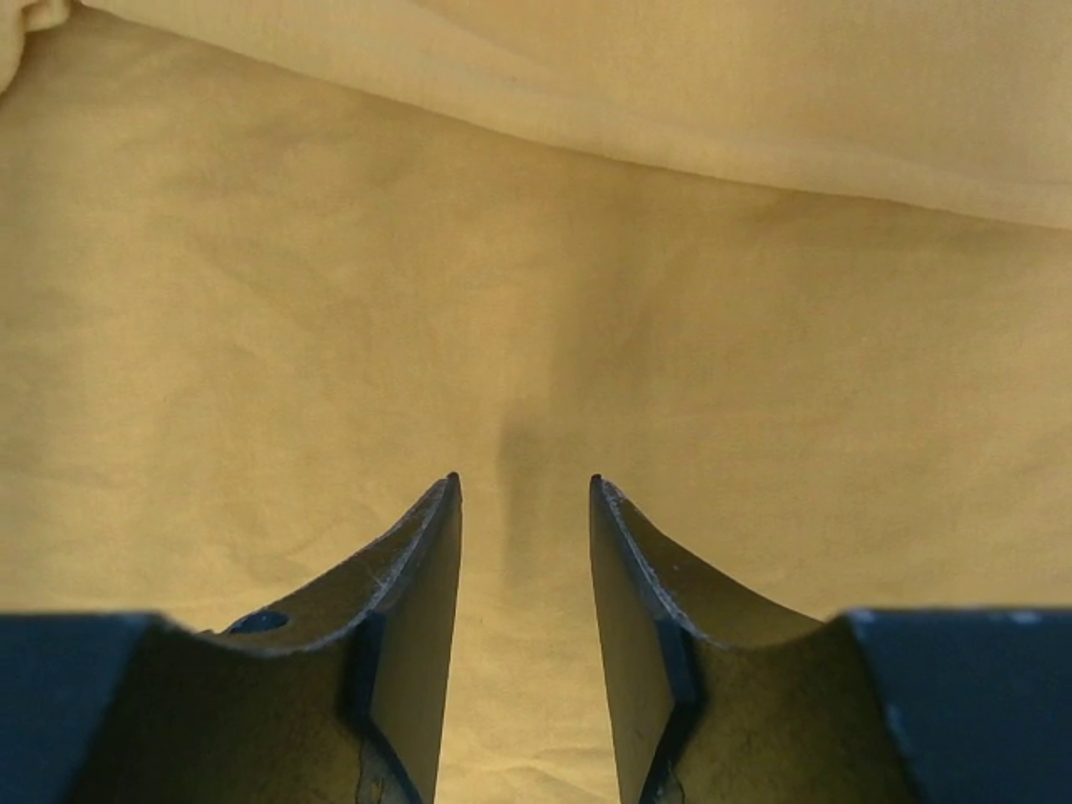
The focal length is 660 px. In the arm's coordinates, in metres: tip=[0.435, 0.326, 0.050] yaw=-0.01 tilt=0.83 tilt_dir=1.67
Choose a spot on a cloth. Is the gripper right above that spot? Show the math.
Cloth: pixel (295, 297)
Spot straight below the gripper: (540, 473)
Gap right in the image ≈ -0.068 m
Gap up in the image ≈ 0.049 m
Image right, in the arm's axes = (cos(yaw), sin(yaw)) = (cos(-0.01), sin(-0.01)) = (1.000, -0.010)
Image up, in the arm's axes = (-sin(yaw), cos(yaw)) = (0.010, 1.000)
Move = gap right × image right + gap up × image up = -0.068 × (1.000, -0.010) + 0.049 × (0.010, 1.000) = (-0.068, 0.050) m
New position = tip + move = (0.435, 0.326) + (-0.068, 0.050) = (0.367, 0.376) m
Distance to move = √((-0.068)² + 0.050²) = 0.084 m
Lined up (within 0.02 m)? 0.084 ≥ 0.02, so no
